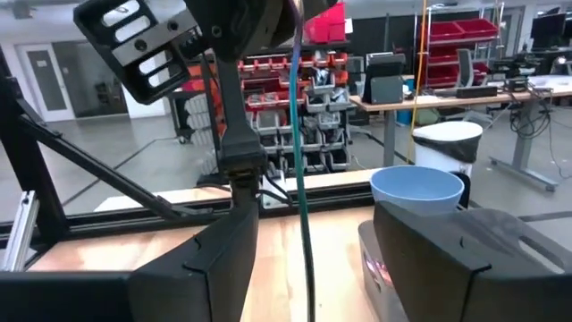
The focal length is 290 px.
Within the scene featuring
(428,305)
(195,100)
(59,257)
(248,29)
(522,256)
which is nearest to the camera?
(428,305)

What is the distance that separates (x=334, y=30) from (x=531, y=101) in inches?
64.19

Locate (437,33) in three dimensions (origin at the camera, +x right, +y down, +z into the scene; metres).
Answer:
(2.178, -1.866, 4.149)

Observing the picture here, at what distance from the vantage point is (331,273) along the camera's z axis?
1.326 feet

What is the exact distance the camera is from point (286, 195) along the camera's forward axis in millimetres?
579

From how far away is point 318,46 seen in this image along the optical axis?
1967 mm

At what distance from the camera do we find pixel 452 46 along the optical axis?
417.5 centimetres

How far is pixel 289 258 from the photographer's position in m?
0.441

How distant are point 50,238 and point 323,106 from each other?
1799 mm

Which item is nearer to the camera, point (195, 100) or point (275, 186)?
point (275, 186)

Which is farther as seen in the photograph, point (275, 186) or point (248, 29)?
point (275, 186)

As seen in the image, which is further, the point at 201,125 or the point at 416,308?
the point at 201,125

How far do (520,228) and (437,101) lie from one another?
6.535ft

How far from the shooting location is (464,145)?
1.794 meters

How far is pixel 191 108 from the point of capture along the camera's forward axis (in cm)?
255.7

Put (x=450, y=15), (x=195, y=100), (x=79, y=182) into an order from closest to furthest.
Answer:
(x=195, y=100) → (x=79, y=182) → (x=450, y=15)

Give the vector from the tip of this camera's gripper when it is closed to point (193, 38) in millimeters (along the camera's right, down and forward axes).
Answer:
(-64, -89, 54)

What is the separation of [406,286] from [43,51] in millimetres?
6089

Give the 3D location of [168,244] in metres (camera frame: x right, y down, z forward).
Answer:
(-0.209, 0.145, 0.503)

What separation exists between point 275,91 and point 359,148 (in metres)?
1.541

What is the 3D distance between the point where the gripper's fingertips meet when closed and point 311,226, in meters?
0.423

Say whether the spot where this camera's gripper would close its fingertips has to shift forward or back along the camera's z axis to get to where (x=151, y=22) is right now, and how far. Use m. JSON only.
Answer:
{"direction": "forward", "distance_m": 0.052}

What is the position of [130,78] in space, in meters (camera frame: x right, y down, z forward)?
(-0.091, -0.048, 0.165)

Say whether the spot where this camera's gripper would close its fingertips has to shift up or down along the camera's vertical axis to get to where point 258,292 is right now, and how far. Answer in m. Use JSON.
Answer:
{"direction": "down", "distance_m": 0.155}

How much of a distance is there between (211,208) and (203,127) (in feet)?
7.104

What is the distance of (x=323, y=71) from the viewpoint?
202.3 centimetres

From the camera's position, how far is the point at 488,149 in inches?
122.84
